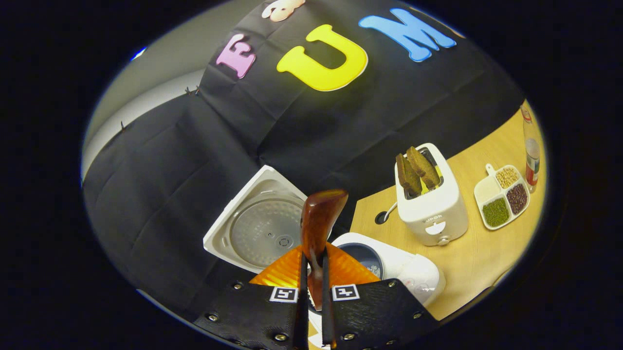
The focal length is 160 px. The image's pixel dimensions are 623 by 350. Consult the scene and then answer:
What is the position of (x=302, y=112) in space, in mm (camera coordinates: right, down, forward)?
(-41, -305, 611)

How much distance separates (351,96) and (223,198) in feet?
2.66

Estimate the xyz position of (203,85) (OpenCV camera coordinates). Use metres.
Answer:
(-0.780, -0.740, 0.718)

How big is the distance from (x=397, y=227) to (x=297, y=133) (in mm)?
590

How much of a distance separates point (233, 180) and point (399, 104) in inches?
36.17

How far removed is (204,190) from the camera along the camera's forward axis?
70.2cm

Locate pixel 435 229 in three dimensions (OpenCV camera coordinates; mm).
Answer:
(215, 104, 199)

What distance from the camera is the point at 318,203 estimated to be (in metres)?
0.09

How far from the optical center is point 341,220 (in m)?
0.94

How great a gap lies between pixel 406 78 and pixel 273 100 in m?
0.57

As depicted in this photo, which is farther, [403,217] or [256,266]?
[256,266]

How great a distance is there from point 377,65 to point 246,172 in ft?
3.00

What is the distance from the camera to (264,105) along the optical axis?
0.66 m

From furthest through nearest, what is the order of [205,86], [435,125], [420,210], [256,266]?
[205,86], [435,125], [256,266], [420,210]

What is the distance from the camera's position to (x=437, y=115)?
404 mm

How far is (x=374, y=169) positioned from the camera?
2.175 ft

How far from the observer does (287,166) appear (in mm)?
828

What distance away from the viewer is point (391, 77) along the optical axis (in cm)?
39.4

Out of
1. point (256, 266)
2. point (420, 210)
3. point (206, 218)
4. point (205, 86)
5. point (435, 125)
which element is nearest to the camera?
point (420, 210)

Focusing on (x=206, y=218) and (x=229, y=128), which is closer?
(x=206, y=218)

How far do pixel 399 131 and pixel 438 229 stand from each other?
460 mm

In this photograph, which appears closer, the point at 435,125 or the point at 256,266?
the point at 256,266

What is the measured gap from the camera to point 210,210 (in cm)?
66.6
